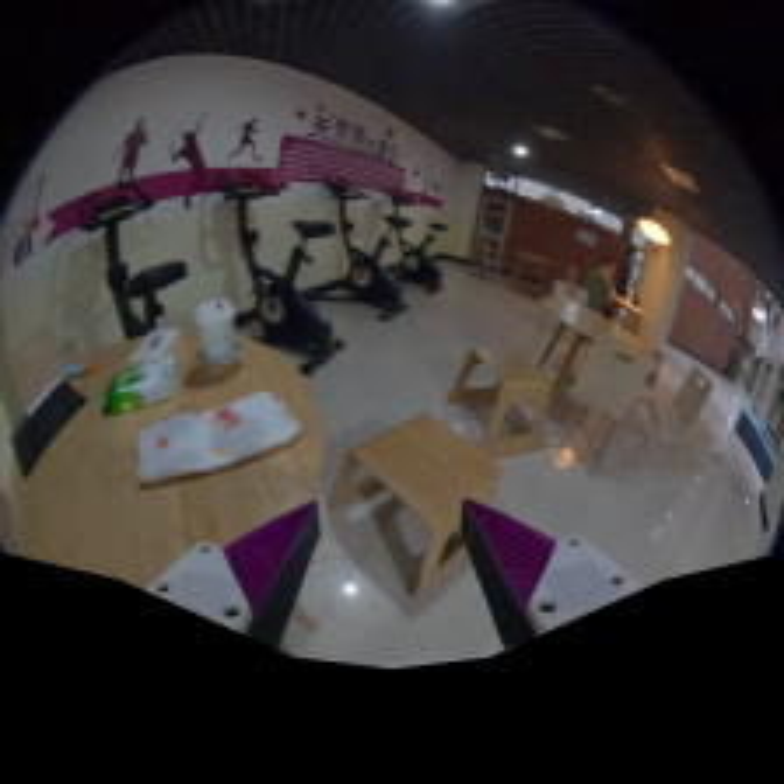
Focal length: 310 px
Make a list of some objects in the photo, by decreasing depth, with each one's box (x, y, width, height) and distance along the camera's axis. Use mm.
- black exercise bike: [385, 189, 63, 105]; 4343 mm
- black exercise bike: [315, 178, 95, 144]; 3259 mm
- black exercise bike: [217, 172, 126, 202]; 2152 mm
- wooden stool: [448, 350, 105, 108]; 1561 mm
- wooden chair: [567, 332, 87, 140]; 1429 mm
- wooden stool: [329, 413, 171, 182]; 966 mm
- white cup: [196, 301, 38, 63]; 546 mm
- white patterned towel: [136, 392, 165, 91]; 484 mm

